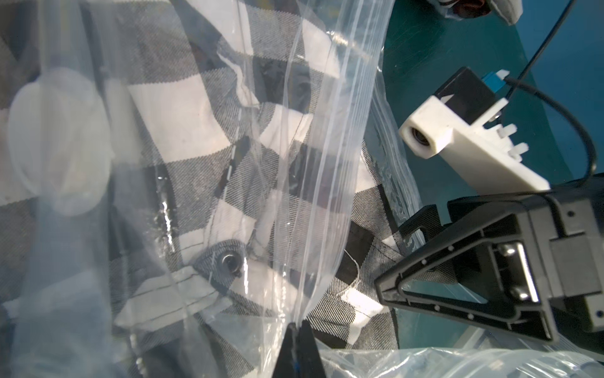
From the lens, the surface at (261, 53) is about 15 centimetres away.
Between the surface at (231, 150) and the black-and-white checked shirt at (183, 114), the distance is 3 centimetres.
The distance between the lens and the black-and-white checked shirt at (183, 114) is 13 centimetres.
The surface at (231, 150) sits 14 centimetres from the camera.
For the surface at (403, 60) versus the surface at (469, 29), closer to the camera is the surface at (403, 60).
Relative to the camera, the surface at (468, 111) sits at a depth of 14 centimetres.
